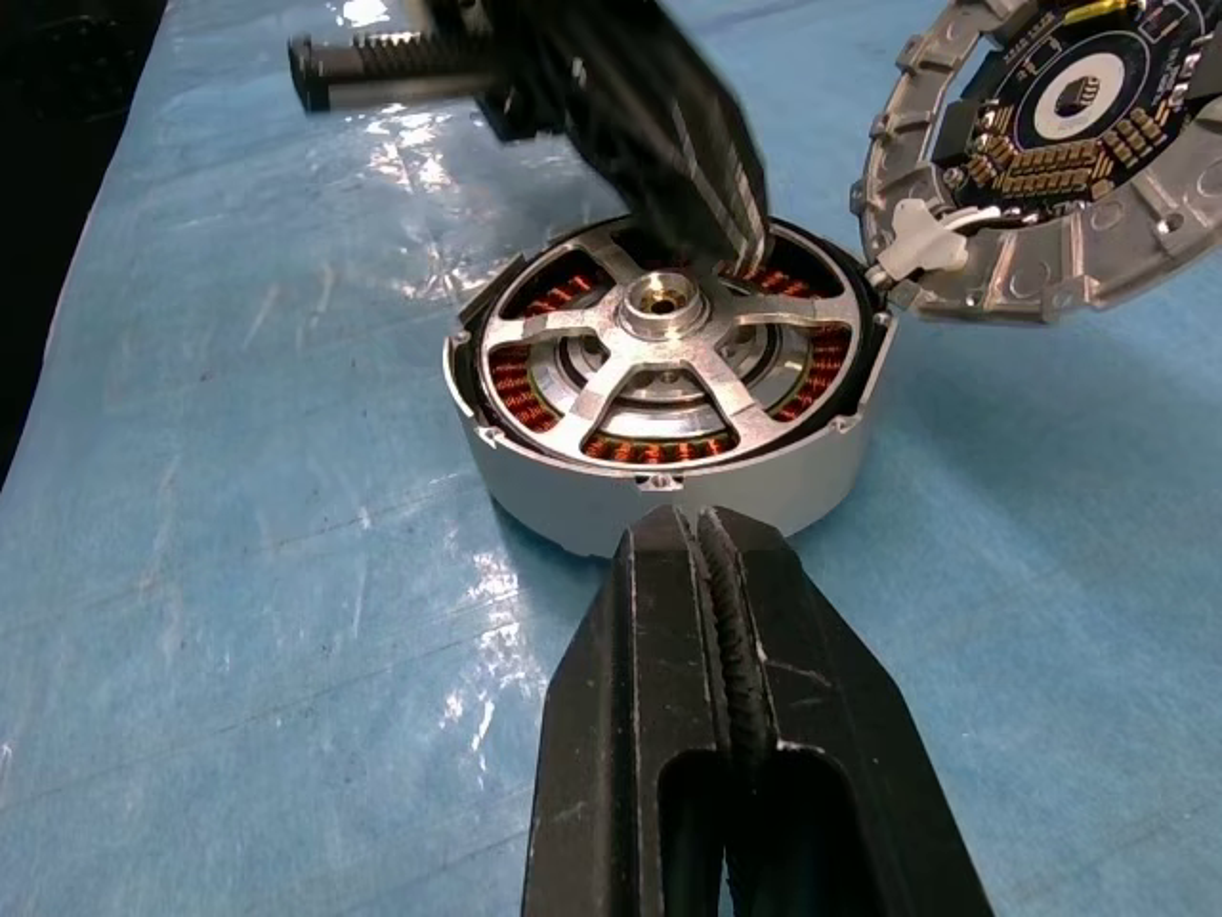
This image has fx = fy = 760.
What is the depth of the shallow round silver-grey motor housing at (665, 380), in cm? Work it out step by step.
Physical span ≈ 8.4 cm
Opposite edges: (457, 405), (887, 354)
Span in the image = √((887 - 457)² + (405 - 354)²) = 433 px
Distance = focal length × physical span / span in the image = 760 × 8.4 / 433 = 14.7 cm
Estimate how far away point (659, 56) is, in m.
0.14
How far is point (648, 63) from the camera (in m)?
0.14
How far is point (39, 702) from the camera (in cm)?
15.9
